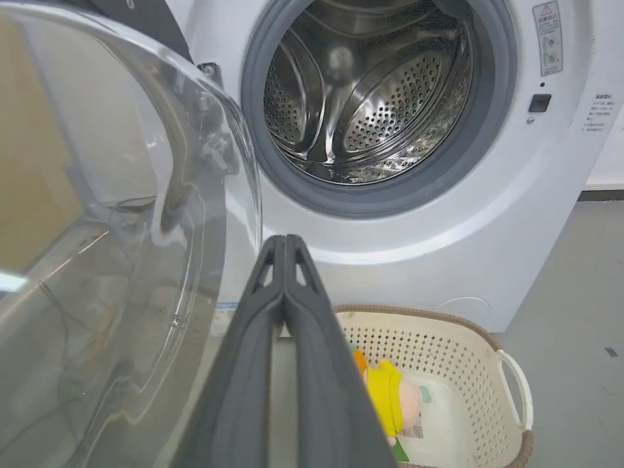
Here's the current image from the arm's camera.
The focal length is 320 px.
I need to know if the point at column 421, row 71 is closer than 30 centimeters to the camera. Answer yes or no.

no

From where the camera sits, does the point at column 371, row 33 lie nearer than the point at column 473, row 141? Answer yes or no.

no

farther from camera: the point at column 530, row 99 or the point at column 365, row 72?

The point at column 365, row 72 is farther.

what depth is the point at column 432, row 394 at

60.0 centimeters, roughly.

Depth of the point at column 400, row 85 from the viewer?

About 71.9 centimeters.

